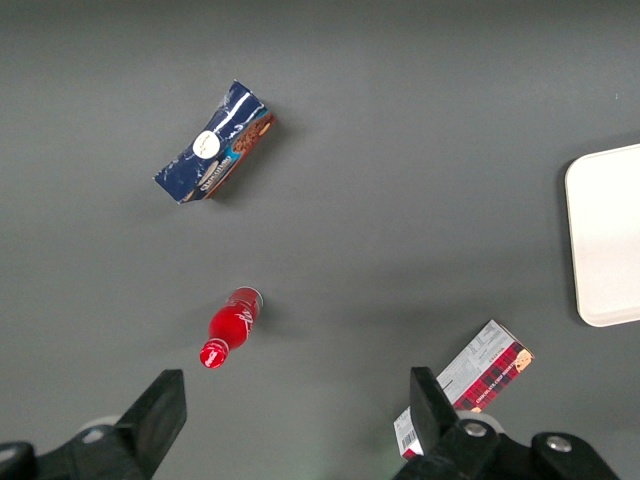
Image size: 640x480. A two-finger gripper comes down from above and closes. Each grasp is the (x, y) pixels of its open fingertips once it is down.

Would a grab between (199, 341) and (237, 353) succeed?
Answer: Yes

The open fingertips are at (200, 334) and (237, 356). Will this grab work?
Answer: Yes

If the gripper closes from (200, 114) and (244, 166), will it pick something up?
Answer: Yes

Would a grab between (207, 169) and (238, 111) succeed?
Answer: No

